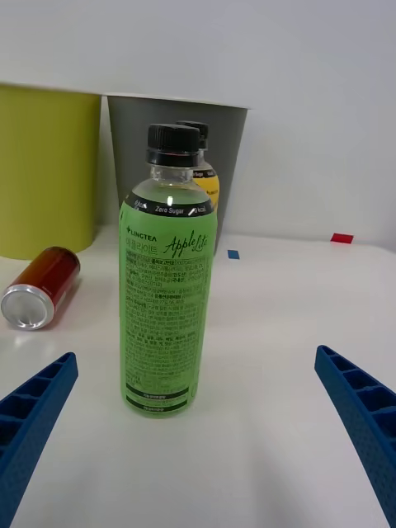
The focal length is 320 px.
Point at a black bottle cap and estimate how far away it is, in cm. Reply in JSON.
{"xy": [168, 145], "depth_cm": 17.5}
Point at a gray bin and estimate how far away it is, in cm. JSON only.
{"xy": [129, 121], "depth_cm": 39.8}
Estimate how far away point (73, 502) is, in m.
0.193
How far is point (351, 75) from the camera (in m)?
0.524
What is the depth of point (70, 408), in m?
0.251
